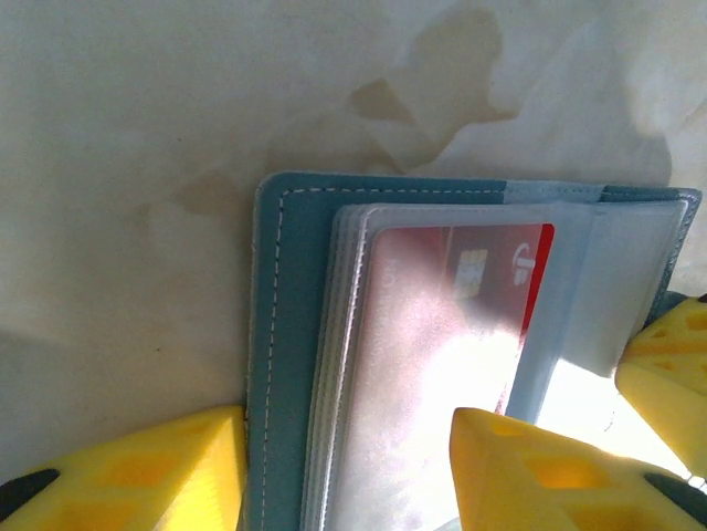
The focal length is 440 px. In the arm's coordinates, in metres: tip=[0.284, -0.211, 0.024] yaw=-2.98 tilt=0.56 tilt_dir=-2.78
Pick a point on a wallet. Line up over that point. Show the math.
Wallet: at (610, 238)
Spot straight below the gripper: (349, 428)
Error right in the image ≈ 0.095 m
Error up in the image ≈ 0.028 m
Image right, in the arm's axes = (cos(yaw), sin(yaw)) = (cos(-2.98), sin(-2.98)) = (-0.987, -0.161)
Image up, in the arm's axes = (-sin(yaw), cos(yaw)) = (0.161, -0.987)
Move = error right × image right + error up × image up = 0.095 × (-0.987, -0.161) + 0.028 × (0.161, -0.987) = (-0.089, -0.043) m
Target = tip + move = (0.284, -0.211) + (-0.089, -0.043) = (0.195, -0.254) m
Distance to move = √((-0.089)² + (-0.043)²) = 0.099 m
Lined up already (within 0.02 m)? 0.099 ≥ 0.02, so no
